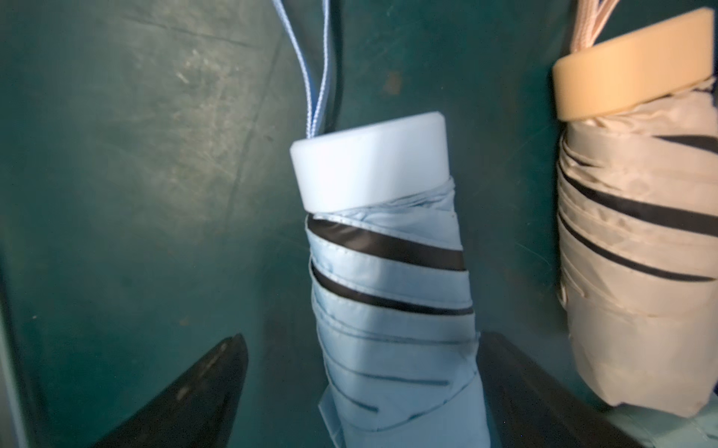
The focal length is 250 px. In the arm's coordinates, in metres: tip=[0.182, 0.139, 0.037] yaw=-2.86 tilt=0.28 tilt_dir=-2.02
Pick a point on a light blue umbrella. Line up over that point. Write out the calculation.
Light blue umbrella: pixel (389, 294)
Where the gripper would land: (359, 358)
Gap right in the image: about 0.008 m
Gap up in the image: about 0.029 m
Image right, in the arm's axes = (cos(yaw), sin(yaw)) = (cos(-2.86), sin(-2.86)) = (-0.961, -0.278)
Image up, in the arm's axes = (-sin(yaw), cos(yaw)) = (0.278, -0.961)
Move = gap right * image right + gap up * image up = 0.008 * (-0.961, -0.278) + 0.029 * (0.278, -0.961) = (0.000, -0.030) m
New position = tip + move = (0.182, 0.139) + (0.000, -0.030) = (0.182, 0.109) m
Length of the move = sqrt(0.000^2 + (-0.030)^2) = 0.030 m
Lined up to begin with (within 0.02 m)? 0.030 >= 0.02, so no
